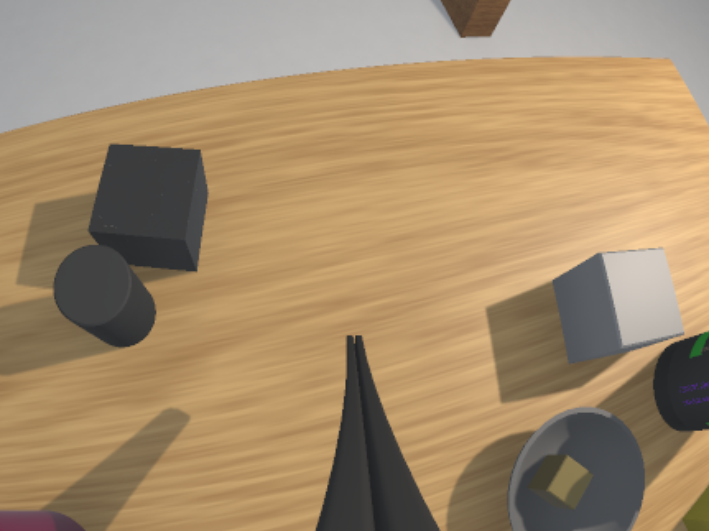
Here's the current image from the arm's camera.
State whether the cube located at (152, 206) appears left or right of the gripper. Horizontally, the cube located at (152, 206) is offset from the gripper to the left.
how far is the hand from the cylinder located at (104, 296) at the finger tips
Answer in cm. Measured at the fingertips, my distance to the cylinder located at (104, 296) is 10.8 cm.
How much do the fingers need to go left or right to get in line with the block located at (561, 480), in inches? Measured sideways from the fingers, the position of the block located at (561, 480) is 4.4 in to the right.
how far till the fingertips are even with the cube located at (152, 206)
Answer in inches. The approach depth from the fingertips to the cube located at (152, 206) is about 2.1 in.
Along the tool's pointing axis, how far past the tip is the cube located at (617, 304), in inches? The gripper's remaining advance to be level with the cube located at (617, 304) is 1.5 in.
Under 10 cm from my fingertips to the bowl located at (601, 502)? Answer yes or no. no
